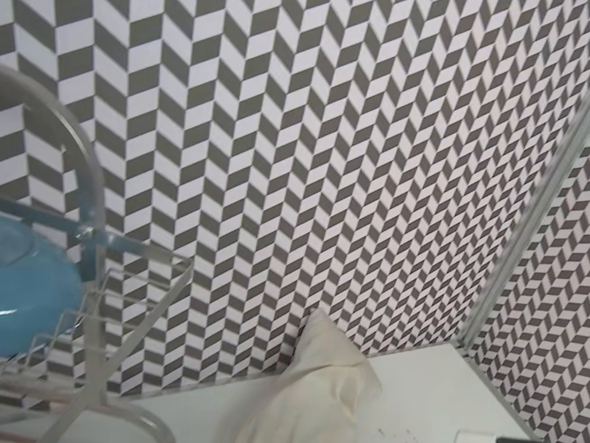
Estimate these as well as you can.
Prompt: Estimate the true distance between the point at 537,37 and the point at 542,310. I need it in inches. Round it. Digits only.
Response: 19

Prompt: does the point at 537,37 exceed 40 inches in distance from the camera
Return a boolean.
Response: False

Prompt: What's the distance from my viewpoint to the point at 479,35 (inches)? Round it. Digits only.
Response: 22

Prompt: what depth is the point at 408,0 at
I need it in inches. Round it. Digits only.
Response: 20

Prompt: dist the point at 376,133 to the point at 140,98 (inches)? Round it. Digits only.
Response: 11

